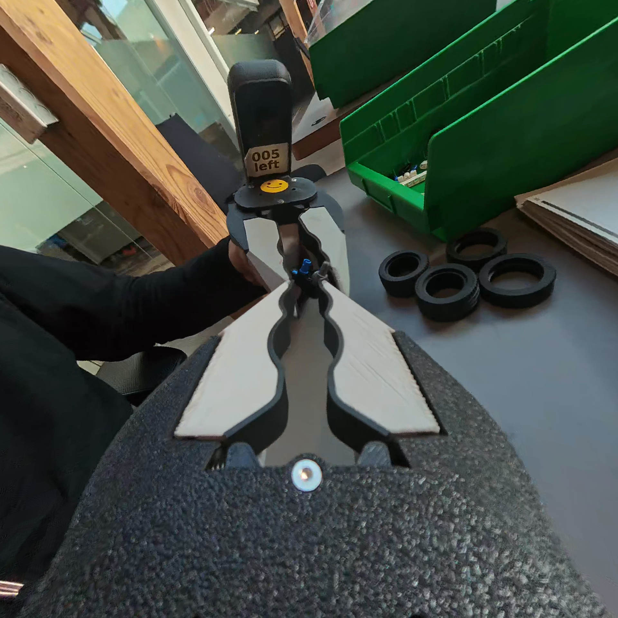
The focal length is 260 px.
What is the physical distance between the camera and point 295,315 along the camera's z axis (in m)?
0.29

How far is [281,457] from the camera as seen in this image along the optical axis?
0.19m

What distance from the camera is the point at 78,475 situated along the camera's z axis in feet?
0.75

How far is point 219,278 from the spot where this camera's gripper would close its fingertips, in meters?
0.22

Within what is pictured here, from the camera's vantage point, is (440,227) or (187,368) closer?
(187,368)

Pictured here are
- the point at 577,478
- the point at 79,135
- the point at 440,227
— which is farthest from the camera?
the point at 79,135

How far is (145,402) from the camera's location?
0.07 metres

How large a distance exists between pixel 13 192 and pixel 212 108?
2983mm

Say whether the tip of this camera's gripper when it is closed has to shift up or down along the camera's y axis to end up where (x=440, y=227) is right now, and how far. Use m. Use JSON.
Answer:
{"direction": "up", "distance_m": 0.059}

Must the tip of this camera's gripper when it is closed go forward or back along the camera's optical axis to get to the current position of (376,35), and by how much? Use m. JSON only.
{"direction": "forward", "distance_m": 0.266}

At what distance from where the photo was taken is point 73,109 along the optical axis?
21.79 inches

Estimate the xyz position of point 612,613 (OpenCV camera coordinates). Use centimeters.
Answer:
(11.0, 11.0, 9.4)

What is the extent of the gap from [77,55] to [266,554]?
0.93 meters

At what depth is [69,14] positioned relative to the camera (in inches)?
105.13

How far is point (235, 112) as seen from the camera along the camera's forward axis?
0.626 ft

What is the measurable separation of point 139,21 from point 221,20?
261.3 cm

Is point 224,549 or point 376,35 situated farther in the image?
point 376,35

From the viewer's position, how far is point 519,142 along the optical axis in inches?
7.70

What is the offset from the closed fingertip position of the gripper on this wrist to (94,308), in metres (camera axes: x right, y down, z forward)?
(-0.271, 0.013, 0.176)

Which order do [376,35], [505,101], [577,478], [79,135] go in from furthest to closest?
[79,135] → [376,35] → [505,101] → [577,478]

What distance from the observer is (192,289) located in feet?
1.14

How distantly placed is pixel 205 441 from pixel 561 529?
155 mm

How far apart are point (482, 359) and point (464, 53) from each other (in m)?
0.38

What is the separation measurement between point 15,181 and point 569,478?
8.586 feet

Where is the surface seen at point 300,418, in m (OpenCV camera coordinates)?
(-0.007, 0.088, 0.208)

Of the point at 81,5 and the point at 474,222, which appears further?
the point at 81,5

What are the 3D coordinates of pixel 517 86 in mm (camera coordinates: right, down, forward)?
(134, -143, 167)
